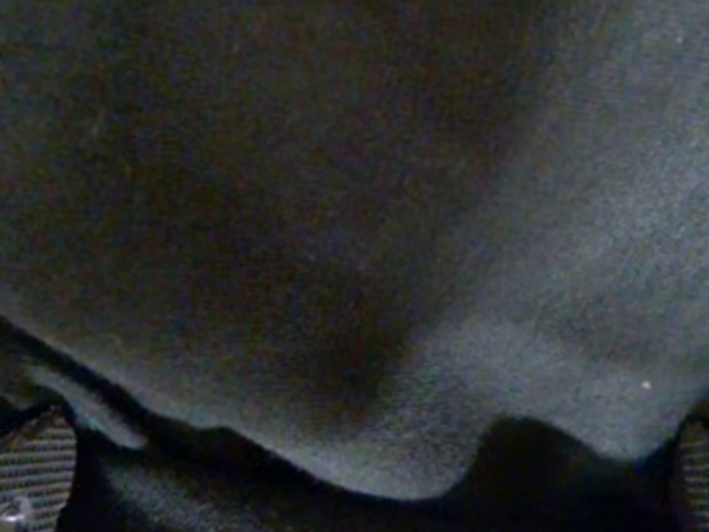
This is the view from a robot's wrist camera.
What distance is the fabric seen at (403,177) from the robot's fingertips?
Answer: 4.3 centimeters, roughly.
